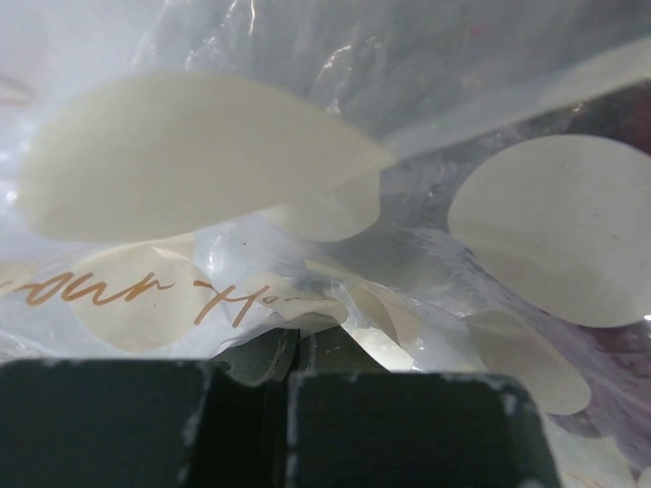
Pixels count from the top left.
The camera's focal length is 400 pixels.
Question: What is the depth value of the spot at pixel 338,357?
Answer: 3 inches

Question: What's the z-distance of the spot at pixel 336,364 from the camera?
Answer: 3 inches

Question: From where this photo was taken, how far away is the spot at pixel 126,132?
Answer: 6 inches

